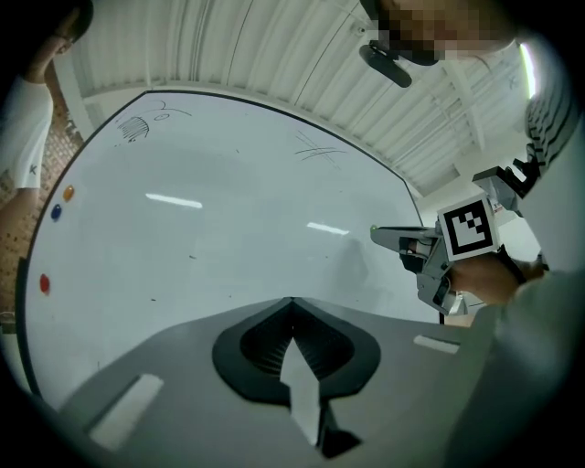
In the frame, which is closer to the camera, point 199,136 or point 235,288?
point 235,288

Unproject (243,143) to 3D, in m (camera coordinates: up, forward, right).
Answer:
(0.191, 0.257, -0.107)

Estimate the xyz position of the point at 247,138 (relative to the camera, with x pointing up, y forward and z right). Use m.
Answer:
(0.213, 0.267, -0.104)

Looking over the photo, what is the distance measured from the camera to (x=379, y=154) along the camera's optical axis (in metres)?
2.026

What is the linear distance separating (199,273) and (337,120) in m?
2.325

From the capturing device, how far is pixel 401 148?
1796mm

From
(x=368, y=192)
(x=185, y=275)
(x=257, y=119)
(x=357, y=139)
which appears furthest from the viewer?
(x=357, y=139)

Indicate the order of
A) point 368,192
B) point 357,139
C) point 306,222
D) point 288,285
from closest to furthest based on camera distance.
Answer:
1. point 288,285
2. point 306,222
3. point 368,192
4. point 357,139

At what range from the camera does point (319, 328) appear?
0.239 feet

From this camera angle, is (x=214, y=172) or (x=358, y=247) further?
(x=358, y=247)

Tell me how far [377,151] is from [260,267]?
2763 mm

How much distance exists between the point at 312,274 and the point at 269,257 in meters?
0.072

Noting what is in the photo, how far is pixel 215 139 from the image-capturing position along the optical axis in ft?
0.761

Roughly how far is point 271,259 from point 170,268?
0.441 feet

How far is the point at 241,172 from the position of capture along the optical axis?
0.228 meters

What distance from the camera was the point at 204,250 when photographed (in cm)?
16.0

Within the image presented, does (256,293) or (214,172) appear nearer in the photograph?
(256,293)

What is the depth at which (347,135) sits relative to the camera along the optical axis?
1.749 metres

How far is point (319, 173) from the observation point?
316 mm

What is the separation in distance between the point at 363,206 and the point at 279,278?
0.958 ft

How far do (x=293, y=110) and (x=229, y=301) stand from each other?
6.651 feet

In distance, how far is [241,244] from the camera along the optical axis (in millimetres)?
183

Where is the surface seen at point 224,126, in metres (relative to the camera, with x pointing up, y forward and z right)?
(0.250, 0.256, -0.162)
